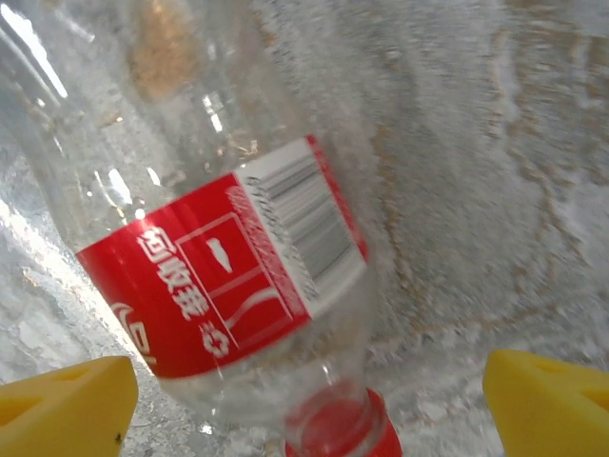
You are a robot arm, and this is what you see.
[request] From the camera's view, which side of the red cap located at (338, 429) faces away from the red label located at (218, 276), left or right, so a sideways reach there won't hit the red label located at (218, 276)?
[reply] Right.
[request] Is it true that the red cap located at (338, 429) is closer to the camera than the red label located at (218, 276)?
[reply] No.
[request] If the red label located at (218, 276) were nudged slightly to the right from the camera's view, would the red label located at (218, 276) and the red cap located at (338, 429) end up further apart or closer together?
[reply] Closer together.
